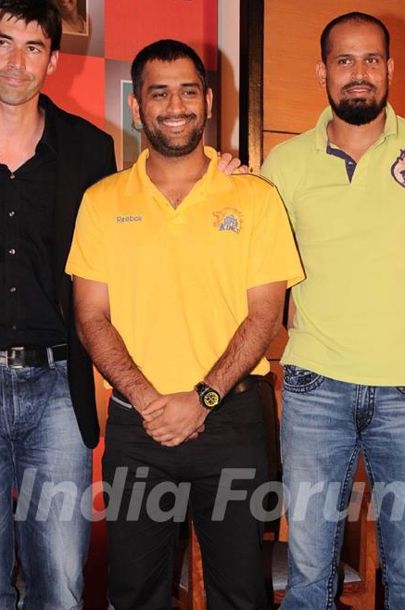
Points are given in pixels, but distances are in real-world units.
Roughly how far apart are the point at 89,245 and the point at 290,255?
48cm

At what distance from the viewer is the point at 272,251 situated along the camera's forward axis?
2.63m

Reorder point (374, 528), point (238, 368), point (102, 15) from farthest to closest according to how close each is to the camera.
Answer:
point (102, 15) > point (374, 528) > point (238, 368)

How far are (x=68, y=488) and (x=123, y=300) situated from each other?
0.46 metres

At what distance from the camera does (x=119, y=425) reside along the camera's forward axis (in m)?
2.60

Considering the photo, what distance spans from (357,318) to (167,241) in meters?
0.50

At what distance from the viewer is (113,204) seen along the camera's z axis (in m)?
2.63

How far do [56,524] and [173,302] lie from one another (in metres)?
0.59

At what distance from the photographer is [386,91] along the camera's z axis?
9.15ft

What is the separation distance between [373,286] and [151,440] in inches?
25.8

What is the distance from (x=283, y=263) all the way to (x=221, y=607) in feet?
2.77

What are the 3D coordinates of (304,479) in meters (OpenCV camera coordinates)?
(0.25, 0.43, 2.68)

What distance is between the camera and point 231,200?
2643 millimetres

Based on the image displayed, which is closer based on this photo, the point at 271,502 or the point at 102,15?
the point at 271,502

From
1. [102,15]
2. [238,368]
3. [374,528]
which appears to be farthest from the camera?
[102,15]

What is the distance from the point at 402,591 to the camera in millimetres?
2691

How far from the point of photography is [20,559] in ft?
8.73

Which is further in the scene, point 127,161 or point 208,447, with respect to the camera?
point 127,161

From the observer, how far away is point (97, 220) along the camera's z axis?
2615mm

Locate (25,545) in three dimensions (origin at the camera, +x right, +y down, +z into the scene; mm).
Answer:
(-425, 578, 2625)

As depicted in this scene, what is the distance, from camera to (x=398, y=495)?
2659 mm

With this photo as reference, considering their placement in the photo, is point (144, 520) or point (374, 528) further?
point (374, 528)

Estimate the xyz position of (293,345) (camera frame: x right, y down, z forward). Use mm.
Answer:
(231, 102, 2773)
